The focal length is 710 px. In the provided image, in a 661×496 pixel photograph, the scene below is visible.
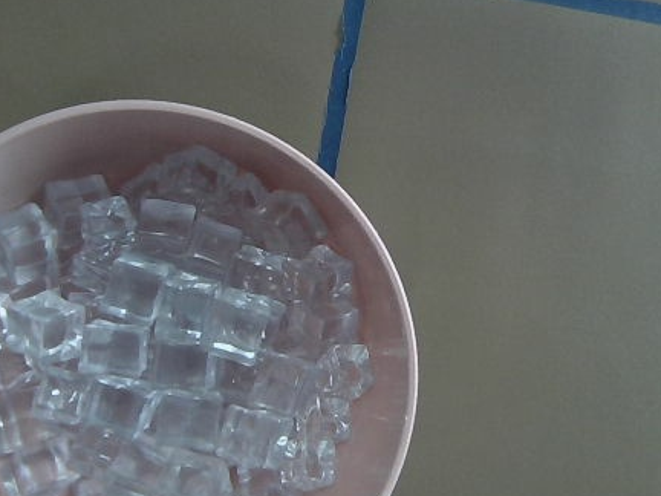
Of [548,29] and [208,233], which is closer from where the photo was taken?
[208,233]

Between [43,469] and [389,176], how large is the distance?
0.203m

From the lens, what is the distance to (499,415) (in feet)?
1.169

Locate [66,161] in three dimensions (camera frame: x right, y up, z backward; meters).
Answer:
(-0.108, 0.036, -0.297)

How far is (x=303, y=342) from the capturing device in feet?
1.041

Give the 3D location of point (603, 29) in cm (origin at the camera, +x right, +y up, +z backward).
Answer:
(13.7, 11.0, -34.5)

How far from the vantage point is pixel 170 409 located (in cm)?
30.9

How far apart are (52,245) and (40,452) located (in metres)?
0.089

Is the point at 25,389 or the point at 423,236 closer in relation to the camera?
the point at 25,389

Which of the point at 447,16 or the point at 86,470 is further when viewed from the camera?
the point at 447,16

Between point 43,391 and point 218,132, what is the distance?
0.133 meters

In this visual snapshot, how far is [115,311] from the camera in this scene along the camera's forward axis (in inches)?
11.95

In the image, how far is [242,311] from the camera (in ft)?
0.969

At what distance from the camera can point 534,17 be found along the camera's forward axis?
34.6 cm

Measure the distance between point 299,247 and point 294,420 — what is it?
77 mm

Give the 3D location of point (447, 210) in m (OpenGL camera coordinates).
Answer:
(0.059, 0.019, -0.352)

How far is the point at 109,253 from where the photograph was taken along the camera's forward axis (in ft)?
1.005

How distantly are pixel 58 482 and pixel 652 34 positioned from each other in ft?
1.144

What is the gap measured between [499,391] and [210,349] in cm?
15.0

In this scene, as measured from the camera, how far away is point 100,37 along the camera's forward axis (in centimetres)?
35.3

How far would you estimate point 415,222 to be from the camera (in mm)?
353
